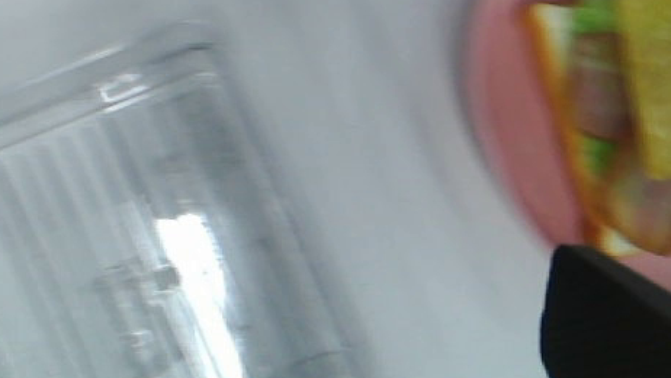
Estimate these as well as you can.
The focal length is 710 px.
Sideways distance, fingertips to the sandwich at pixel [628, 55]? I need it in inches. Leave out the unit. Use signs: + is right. +6.0
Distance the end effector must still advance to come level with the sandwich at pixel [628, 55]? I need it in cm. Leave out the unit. 17.7
